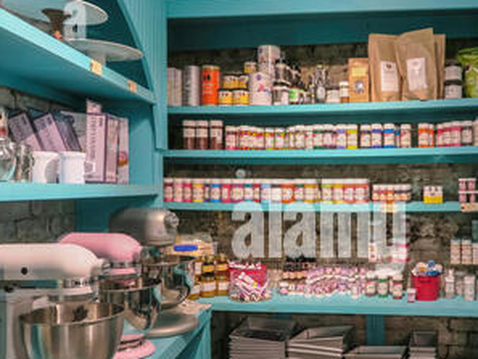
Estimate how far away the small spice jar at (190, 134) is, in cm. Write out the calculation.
Opposite edges: (188, 119), (190, 149)
Actual size ≈ 17.1 cm
Size in pixels = √((190 - 188)² + (149 - 119)²) = 30 px
Focal length ≈ 570 px
Depth = focal length · actual size / size in pixels = 570 · 17.1 / 30 = 324.9 cm
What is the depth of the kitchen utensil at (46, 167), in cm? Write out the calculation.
Opposite edges: (45, 151), (45, 183)
Actual size ≈ 11.0 cm
Size in pixels = 183 - 151 = 32 px
Depth = focal length · actual size / size in pixels = 570 · 11.0 / 32 = 195.9 cm
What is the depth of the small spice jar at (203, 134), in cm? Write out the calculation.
Opposite edges: (202, 120), (202, 149)
Actual size ≈ 16.7 cm
Size in pixels = 149 - 120 = 29 px
Depth = focal length · actual size / size in pixels = 570 · 16.7 / 29 = 328.2 cm
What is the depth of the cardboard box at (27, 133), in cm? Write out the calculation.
Opposite edges: (17, 112), (34, 150)
Actual size ≈ 15.8 cm
Size in pixels = √((34 - 17)² + (150 - 112)²) = 42 px
Depth = focal length · actual size / size in pixels = 570 · 15.8 / 42 = 214.4 cm
